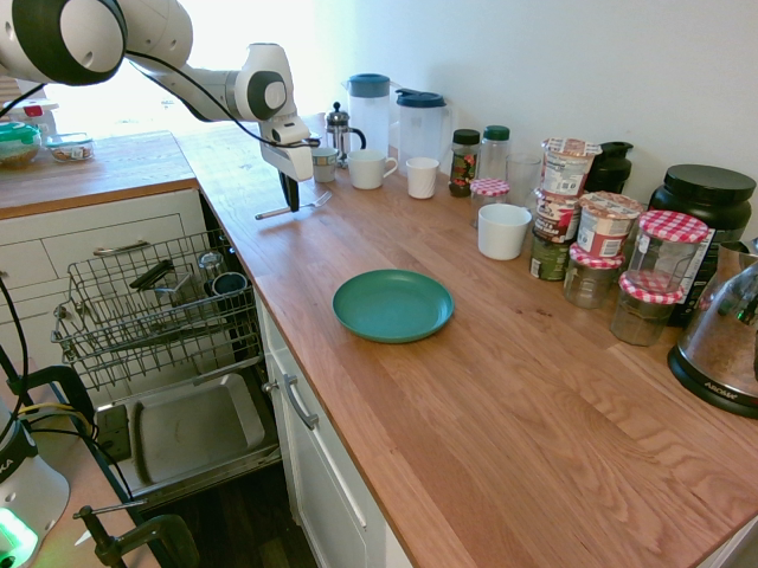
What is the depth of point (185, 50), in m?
0.633
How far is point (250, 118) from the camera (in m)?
0.834
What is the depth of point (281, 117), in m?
0.913
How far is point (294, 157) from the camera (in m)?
0.910
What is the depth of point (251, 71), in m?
0.806
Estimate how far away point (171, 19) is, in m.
0.591
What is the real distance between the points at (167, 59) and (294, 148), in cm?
31.2
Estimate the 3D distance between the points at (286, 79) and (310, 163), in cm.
16.4
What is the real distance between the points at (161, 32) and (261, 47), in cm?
28.1
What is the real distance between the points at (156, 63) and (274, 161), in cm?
40.2
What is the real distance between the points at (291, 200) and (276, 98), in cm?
24.9
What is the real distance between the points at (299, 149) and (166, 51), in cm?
32.9
